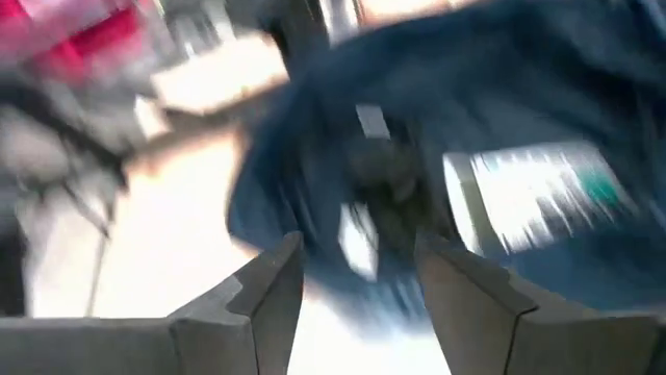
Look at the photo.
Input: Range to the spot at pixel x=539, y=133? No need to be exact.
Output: approx. 35 cm
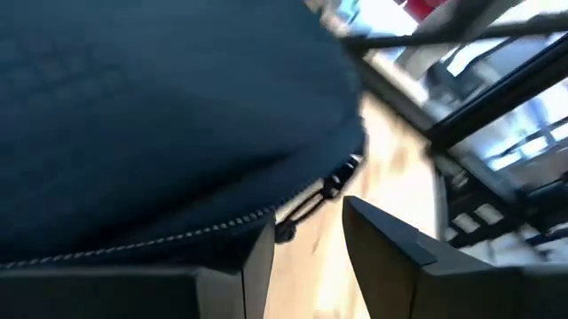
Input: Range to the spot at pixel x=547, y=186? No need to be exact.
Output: approx. 49 cm
